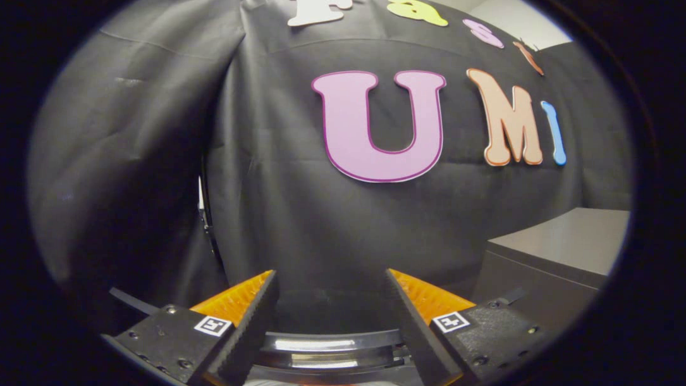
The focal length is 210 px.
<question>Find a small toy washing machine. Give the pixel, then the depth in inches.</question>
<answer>Small toy washing machine not visible.</answer>
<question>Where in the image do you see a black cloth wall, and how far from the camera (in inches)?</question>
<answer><279, 209>, 13 inches</answer>
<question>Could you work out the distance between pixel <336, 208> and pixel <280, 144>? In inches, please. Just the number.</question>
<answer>6</answer>
